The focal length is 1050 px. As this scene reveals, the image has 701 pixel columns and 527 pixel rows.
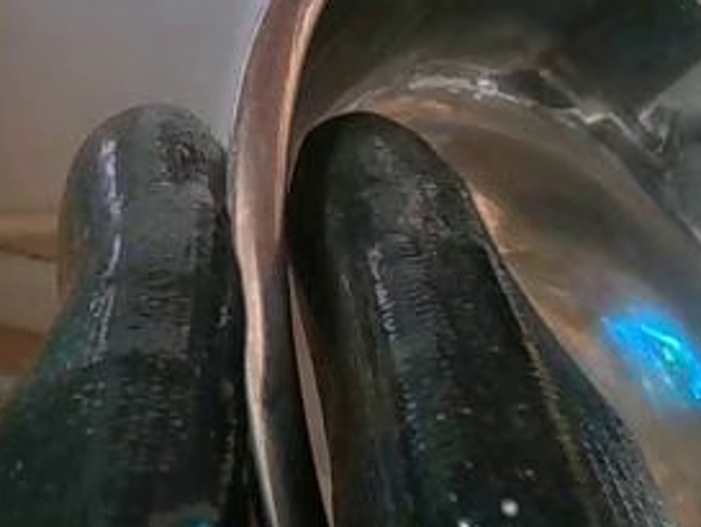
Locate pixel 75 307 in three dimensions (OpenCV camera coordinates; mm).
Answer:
(-19, 3, 69)

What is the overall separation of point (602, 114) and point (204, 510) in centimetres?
15.5

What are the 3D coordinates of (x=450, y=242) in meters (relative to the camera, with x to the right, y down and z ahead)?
(0.007, -0.002, 0.076)

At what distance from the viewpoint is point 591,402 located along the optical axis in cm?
6.9

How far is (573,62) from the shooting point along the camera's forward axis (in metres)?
0.189

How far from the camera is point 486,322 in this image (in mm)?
69

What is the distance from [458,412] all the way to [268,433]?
0.047 feet

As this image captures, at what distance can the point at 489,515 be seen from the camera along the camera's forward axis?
0.196 ft

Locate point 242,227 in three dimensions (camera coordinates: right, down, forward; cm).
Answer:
(-0.8, -0.3, 8.0)

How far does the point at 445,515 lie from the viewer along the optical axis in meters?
0.060

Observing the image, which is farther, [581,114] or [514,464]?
[581,114]

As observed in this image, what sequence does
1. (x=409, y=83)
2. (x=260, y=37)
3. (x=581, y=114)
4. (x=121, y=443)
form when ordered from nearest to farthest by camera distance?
(x=121, y=443) < (x=260, y=37) < (x=409, y=83) < (x=581, y=114)

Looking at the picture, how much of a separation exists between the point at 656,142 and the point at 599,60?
2.2cm

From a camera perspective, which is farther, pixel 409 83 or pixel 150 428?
pixel 409 83

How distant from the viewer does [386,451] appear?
64 mm

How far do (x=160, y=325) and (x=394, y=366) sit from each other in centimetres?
1.5

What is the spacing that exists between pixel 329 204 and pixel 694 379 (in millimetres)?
139

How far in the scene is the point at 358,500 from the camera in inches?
2.61

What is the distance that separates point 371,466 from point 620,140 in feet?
0.489

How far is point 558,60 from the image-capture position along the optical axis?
0.615ft

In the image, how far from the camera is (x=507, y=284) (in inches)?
2.95

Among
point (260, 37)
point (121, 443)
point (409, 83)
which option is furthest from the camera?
point (409, 83)

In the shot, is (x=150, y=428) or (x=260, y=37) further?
(x=260, y=37)
